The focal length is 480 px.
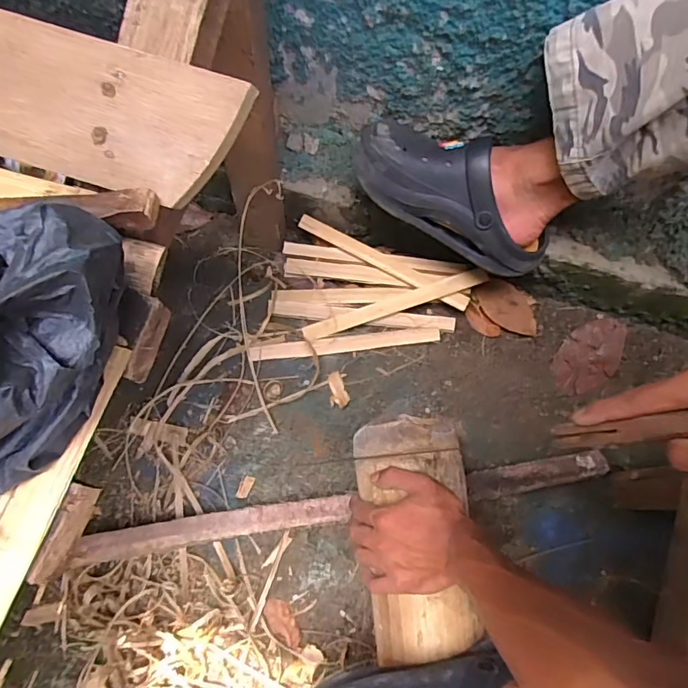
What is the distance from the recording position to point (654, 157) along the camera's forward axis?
0.456m

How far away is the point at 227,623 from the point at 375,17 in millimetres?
710

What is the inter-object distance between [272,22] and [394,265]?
1.115ft

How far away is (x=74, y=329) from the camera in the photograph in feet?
1.006

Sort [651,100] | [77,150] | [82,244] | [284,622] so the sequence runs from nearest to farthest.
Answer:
[82,244]
[77,150]
[651,100]
[284,622]

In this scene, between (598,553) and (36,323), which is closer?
(36,323)

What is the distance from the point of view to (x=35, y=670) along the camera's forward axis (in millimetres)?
573

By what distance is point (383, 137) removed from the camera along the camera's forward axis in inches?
22.00

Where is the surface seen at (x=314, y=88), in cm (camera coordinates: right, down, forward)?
(-3.8, -32.8, 61.9)

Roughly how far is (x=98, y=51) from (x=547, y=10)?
39.6 centimetres

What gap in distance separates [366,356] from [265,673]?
1.370 feet

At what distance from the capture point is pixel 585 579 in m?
0.630

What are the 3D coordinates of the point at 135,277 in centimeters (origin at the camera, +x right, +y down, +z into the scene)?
(-16.5, -5.3, 38.2)

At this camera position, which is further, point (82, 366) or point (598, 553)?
point (598, 553)

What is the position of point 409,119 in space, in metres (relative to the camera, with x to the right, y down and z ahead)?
(0.084, -0.287, 0.619)

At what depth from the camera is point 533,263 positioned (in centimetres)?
59.9

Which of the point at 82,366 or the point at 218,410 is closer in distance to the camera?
the point at 82,366

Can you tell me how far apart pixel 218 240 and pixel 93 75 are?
425 mm

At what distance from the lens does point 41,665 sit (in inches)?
22.65

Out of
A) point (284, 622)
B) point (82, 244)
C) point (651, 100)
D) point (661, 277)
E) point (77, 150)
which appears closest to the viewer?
point (82, 244)

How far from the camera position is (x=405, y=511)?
1.546ft

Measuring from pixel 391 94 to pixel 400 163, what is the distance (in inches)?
3.90

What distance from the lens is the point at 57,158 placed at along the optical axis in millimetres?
365
